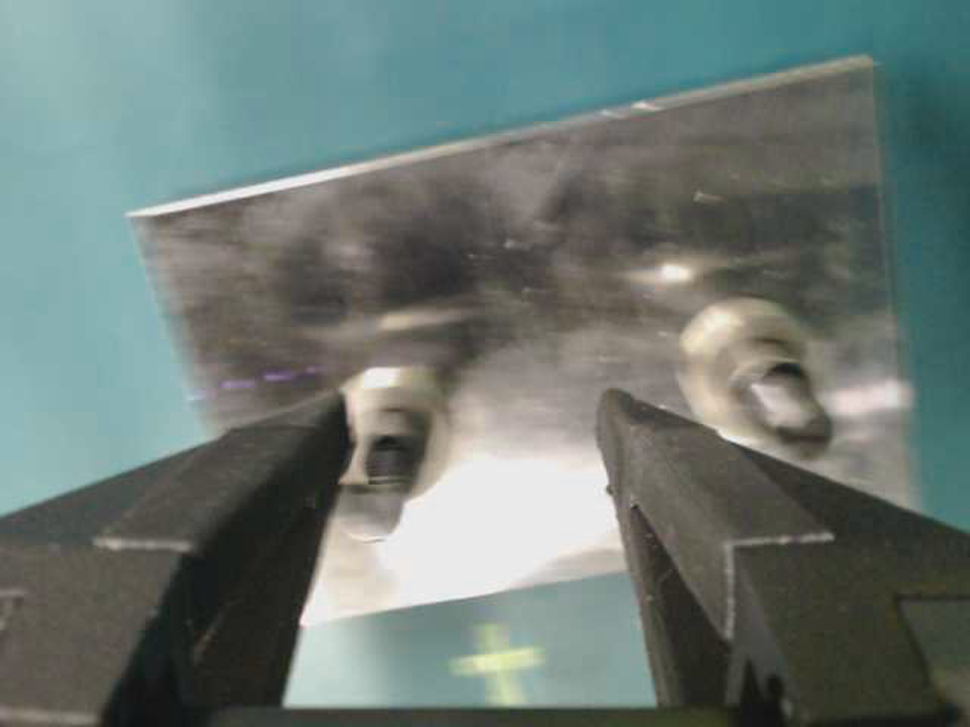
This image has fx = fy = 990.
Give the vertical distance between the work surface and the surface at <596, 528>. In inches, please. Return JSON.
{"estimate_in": 1.0}

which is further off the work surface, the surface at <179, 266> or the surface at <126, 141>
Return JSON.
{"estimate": "surface at <179, 266>"}

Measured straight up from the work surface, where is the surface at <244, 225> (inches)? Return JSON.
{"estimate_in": 1.0}

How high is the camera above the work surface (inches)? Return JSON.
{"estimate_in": 8.9}

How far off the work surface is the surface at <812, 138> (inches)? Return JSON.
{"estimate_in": 1.0}

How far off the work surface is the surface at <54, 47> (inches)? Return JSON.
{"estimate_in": 0.0}

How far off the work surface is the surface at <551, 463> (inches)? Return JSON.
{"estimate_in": 1.0}

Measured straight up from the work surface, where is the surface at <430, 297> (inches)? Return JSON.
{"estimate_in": 1.0}

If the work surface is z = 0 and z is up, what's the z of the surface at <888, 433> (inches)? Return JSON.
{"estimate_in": 1.0}

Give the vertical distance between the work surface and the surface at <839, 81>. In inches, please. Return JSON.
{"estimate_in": 1.0}

